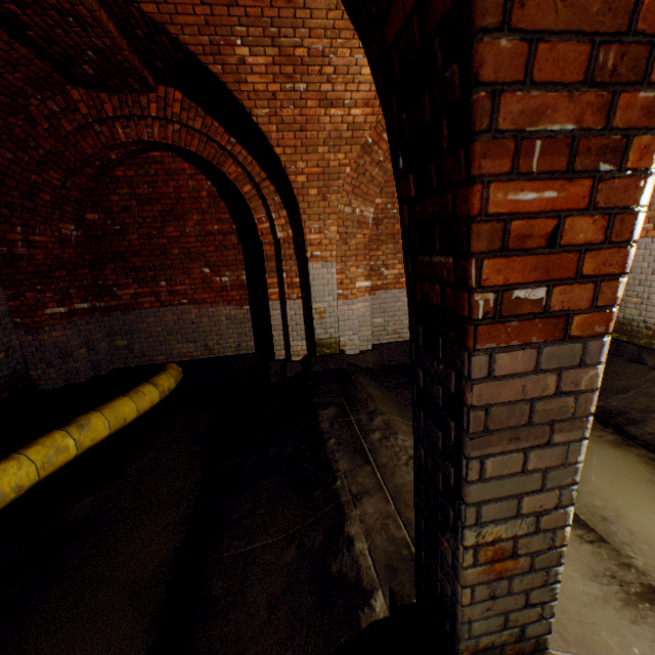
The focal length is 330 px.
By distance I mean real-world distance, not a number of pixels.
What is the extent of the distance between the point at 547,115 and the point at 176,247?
599 cm

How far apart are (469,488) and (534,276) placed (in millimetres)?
708

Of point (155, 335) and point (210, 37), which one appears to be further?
point (155, 335)

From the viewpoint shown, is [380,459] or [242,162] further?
[242,162]

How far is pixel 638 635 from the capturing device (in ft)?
6.60

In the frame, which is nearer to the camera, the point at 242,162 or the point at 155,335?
the point at 242,162

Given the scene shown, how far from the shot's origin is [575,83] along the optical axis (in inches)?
29.9

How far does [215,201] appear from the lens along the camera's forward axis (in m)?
5.70

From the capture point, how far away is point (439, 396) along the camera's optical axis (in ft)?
3.92

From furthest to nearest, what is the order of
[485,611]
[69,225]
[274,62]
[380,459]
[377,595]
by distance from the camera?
[69,225] > [274,62] > [380,459] > [377,595] > [485,611]

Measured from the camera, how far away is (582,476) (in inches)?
139

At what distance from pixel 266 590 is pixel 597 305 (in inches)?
108

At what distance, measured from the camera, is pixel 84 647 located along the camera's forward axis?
2277mm

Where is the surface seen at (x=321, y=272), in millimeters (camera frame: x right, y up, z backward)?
(-92, 891, -5328)

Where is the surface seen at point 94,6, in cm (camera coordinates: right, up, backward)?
(-206, 284, -290)

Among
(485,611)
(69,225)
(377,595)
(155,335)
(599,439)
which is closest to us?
(485,611)

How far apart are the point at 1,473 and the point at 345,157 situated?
534 cm

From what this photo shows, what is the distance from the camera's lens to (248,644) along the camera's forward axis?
6.86ft

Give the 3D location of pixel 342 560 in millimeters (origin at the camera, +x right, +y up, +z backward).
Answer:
(105, -1652, -2324)

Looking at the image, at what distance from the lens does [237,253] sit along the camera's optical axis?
5965 millimetres

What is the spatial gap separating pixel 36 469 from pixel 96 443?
83 centimetres

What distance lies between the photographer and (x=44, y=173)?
4.70m

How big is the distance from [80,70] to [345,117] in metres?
3.18
